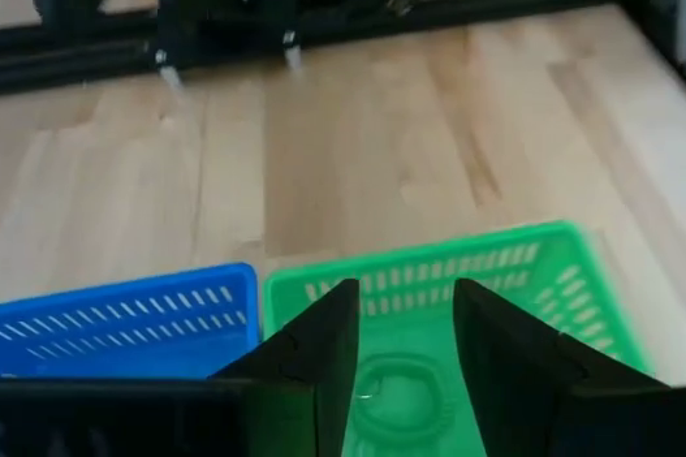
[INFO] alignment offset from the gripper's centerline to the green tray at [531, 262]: right by 0.073 m and down by 0.035 m
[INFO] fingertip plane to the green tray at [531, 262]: 0.101 m
